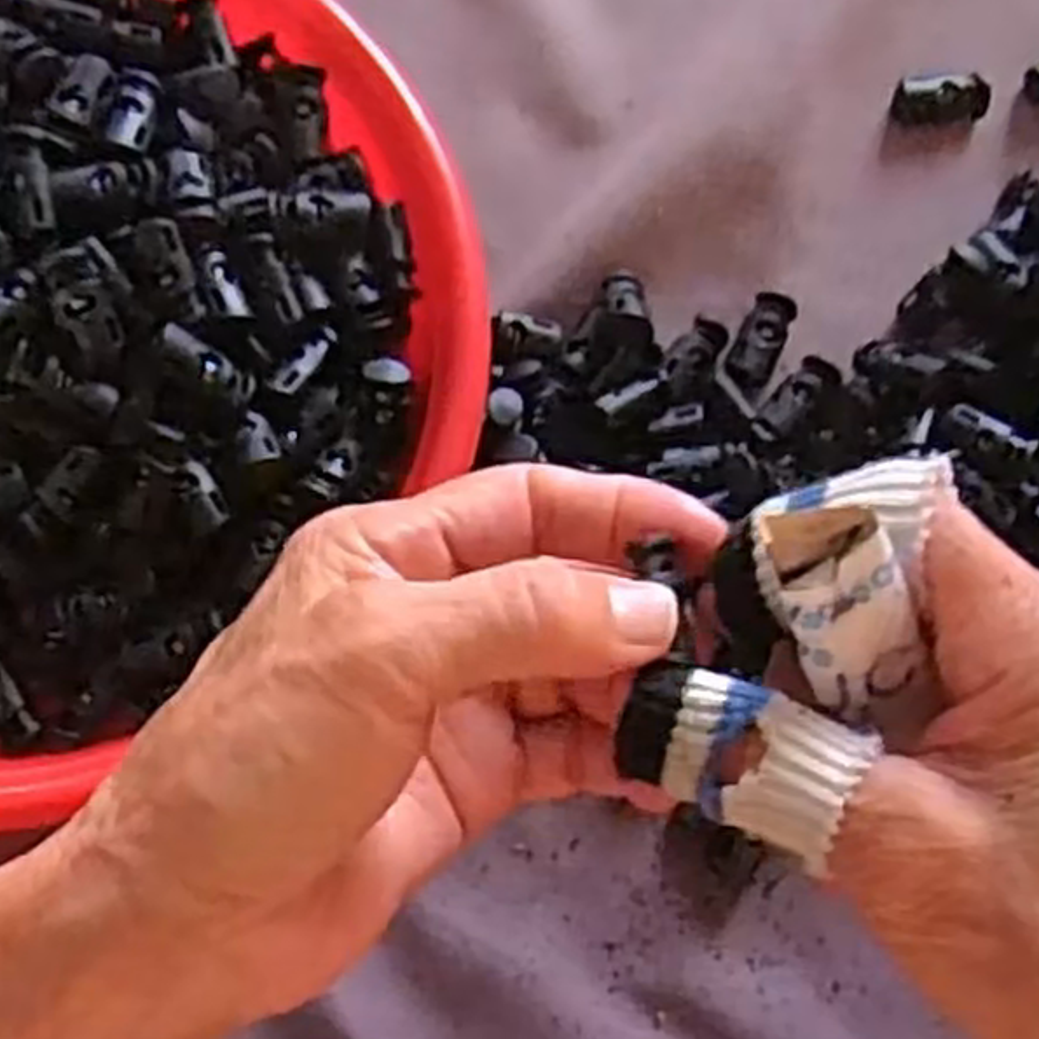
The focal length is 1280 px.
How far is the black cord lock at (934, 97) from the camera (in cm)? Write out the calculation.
Edge pixels: (889, 104), (992, 98)
True size ≈ 3.1 cm
Apparent size = sqrt((992 - 889)^2 + (104 - 98)^2) = 103 px
Depth = focal length * true size / apparent size = 1280 * 3.1 / 103 = 38.5 cm
